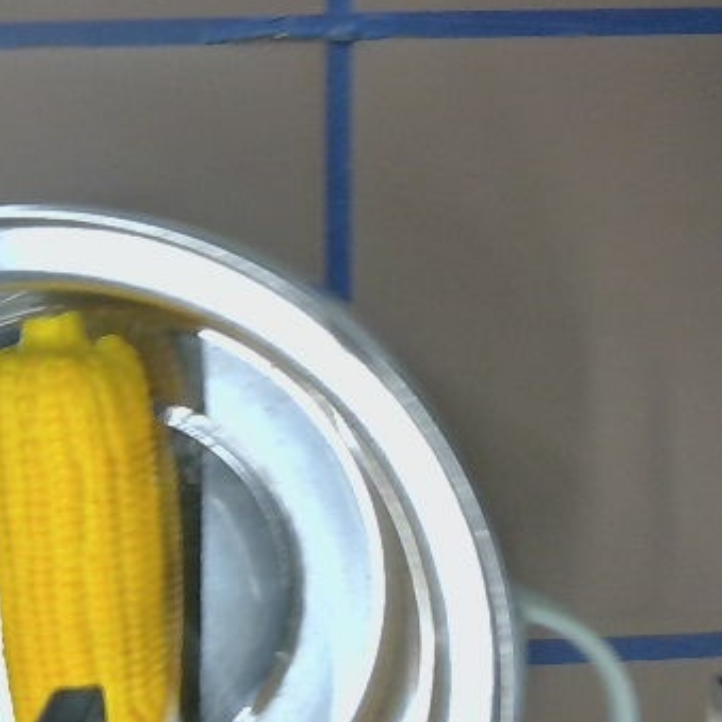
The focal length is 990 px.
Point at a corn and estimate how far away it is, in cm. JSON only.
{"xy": [79, 561], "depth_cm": 29.7}
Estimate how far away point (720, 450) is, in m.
0.380
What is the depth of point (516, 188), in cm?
36.9
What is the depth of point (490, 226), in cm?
37.0
